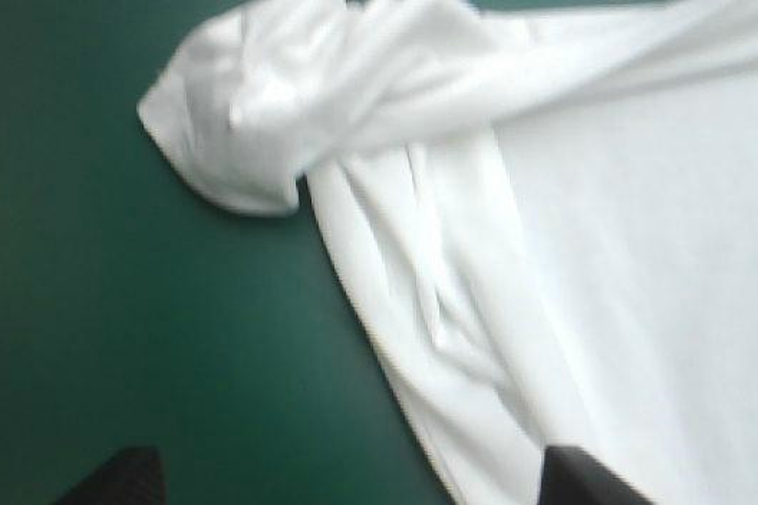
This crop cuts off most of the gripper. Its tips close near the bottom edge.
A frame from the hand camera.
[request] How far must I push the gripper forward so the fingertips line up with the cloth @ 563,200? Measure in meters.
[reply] 0.216 meters.
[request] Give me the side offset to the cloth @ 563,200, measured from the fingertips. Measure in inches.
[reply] Right: 3.8 inches.
